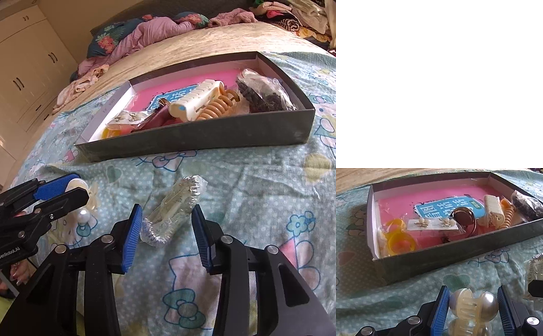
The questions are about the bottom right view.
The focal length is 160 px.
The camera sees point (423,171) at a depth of 450 mm.
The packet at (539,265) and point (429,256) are 127 mm apart.
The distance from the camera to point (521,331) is 66 mm.
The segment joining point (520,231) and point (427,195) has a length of 208 mm.
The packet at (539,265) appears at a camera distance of 161 mm.
